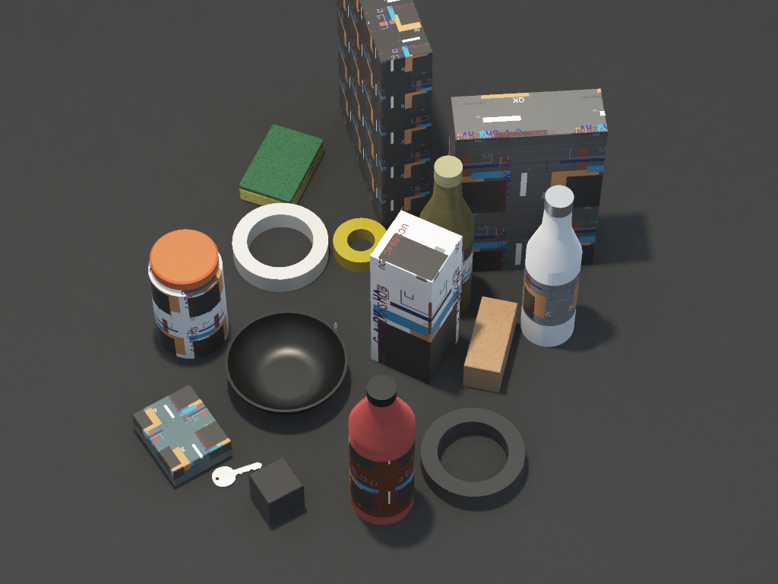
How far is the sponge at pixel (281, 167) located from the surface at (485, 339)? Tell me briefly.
~0.34 m

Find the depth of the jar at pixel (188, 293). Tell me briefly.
The depth is 2.42 m.

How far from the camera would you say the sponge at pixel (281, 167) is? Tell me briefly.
It's 2.65 m away.

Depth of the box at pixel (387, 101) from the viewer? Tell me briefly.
That's 2.44 m.

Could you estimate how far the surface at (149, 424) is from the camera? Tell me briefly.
Close to 2.44 m.

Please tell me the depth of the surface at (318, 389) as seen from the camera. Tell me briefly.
The depth is 2.49 m.

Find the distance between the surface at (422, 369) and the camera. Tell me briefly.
Around 2.49 m.

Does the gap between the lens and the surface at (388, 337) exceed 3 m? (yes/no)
no

